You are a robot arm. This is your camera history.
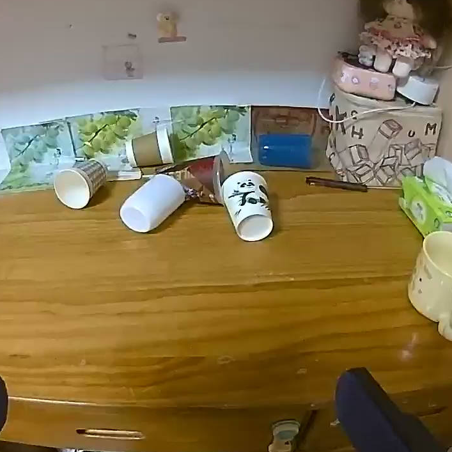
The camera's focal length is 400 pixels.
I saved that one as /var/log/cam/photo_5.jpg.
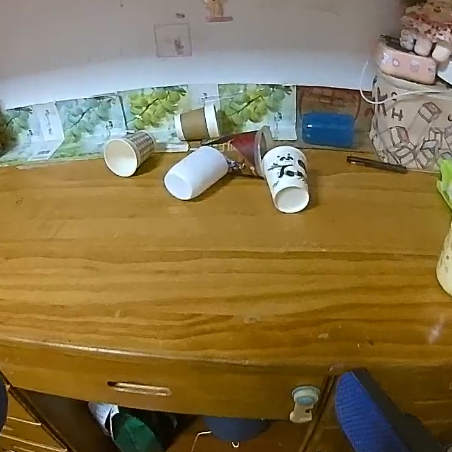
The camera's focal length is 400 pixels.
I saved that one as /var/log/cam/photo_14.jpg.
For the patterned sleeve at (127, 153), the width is 92 millimeters.
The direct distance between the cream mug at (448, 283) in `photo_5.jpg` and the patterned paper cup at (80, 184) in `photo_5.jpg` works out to 548 millimeters.
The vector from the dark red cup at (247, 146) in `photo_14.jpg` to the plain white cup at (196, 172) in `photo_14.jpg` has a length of 90 millimeters.
